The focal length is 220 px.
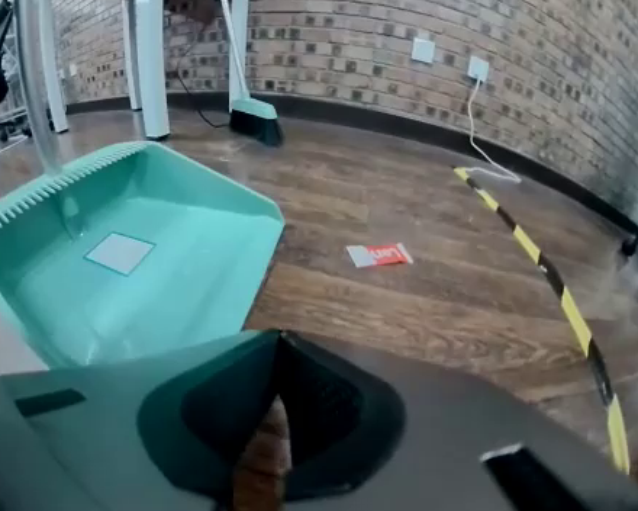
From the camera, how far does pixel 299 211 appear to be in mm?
285

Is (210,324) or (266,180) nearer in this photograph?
(210,324)

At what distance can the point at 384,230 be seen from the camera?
0.287 m

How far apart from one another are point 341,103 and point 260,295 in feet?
2.984

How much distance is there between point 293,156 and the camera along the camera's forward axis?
452 millimetres

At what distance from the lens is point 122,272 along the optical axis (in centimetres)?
15.4

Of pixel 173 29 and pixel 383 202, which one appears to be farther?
pixel 173 29

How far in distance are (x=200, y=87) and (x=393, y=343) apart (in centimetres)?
123.4

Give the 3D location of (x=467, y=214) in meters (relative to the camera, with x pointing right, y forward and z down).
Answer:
(0.279, 0.377, -0.067)

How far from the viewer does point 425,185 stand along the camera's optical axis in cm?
44.4

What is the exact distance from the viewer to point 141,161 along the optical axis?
19.0 centimetres

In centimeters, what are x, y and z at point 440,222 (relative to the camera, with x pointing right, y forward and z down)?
(19.2, 33.1, -4.6)

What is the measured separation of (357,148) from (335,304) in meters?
0.522

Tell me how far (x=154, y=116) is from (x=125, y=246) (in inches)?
18.43

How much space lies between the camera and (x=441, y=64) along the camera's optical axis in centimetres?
63.0

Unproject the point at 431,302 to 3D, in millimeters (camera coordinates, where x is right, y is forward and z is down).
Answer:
(109, 209, 47)

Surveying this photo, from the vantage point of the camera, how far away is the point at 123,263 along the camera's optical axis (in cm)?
16.0

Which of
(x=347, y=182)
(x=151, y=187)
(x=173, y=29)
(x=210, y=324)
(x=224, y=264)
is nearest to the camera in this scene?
(x=210, y=324)

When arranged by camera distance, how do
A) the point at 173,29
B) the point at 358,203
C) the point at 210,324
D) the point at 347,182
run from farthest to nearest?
the point at 173,29 → the point at 347,182 → the point at 358,203 → the point at 210,324

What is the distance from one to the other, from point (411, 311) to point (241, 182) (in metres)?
0.294

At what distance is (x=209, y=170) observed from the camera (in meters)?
0.209

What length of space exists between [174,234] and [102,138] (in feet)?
2.188

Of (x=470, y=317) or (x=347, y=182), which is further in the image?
(x=347, y=182)
